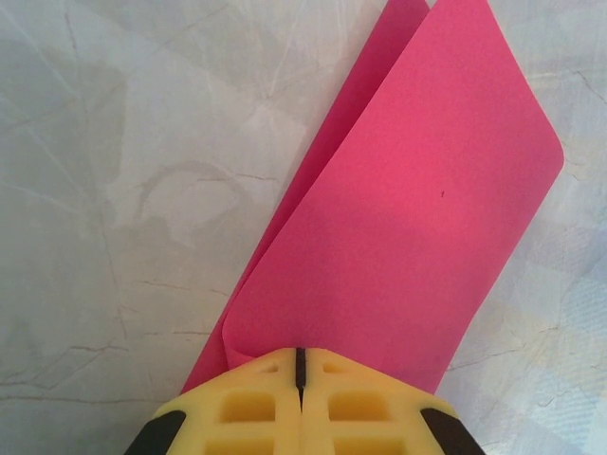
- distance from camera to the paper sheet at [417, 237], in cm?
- Approximately 10.8 cm.
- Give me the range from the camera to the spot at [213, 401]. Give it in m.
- 0.067 m from the camera.
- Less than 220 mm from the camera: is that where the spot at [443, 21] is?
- Yep.
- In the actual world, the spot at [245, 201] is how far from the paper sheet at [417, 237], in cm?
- They're about 5.6 cm apart.
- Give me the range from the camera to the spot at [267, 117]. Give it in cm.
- About 7.5 cm.
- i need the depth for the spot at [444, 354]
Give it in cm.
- Looks like 13.3 cm.
